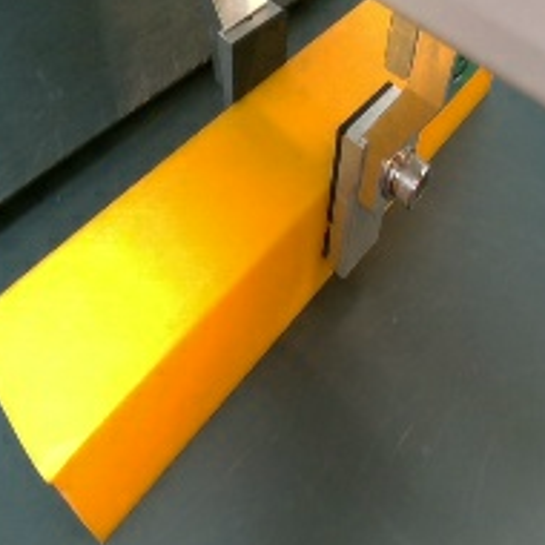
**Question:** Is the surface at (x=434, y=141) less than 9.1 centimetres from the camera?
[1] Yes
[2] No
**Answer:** 2

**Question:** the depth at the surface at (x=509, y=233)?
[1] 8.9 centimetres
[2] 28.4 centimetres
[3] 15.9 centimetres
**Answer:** 3

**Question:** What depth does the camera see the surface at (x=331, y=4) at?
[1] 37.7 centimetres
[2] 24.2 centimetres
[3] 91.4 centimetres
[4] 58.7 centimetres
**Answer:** 2

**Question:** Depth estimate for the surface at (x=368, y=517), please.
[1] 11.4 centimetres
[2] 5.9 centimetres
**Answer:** 1

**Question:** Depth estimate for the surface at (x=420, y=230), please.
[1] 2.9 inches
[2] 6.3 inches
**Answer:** 2

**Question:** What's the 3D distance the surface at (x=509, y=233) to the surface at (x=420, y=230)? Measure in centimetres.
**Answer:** 3.1 centimetres

